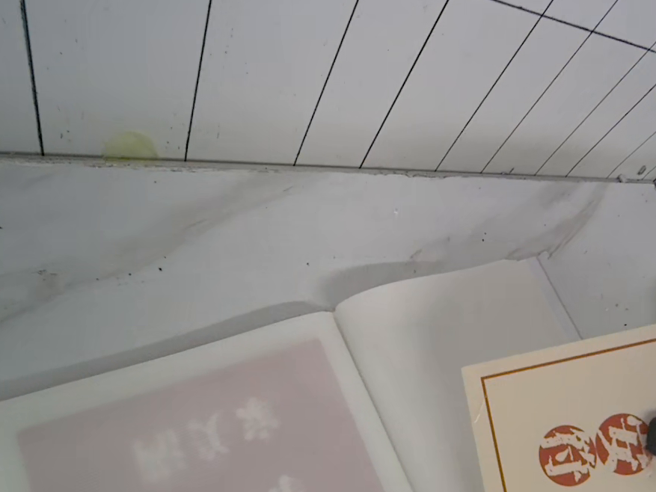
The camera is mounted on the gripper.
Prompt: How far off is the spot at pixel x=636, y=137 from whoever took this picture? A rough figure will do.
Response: 52 centimeters

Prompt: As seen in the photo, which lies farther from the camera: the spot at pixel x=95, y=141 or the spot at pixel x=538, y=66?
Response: the spot at pixel x=538, y=66

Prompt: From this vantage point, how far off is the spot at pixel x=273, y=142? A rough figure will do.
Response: 38 centimeters

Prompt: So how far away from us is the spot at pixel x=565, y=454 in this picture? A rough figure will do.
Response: 22 centimeters

